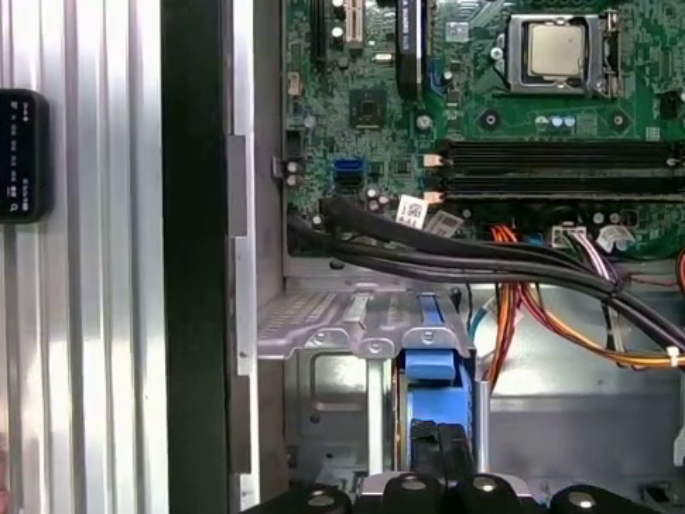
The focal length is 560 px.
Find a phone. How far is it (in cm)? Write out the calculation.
Position in the image: (2, 167)
Endpoints: (2, 89), (2, 222)
Apparent size = 222 − 89 = 133 px
Physical size ≈ 7.8 cm
Distance = focal length × physical size / apparent size = 560 × 7.8 / 133 = 32.8 cm
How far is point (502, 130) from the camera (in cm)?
32.4
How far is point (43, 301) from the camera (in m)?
0.34
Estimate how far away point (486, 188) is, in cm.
31.3
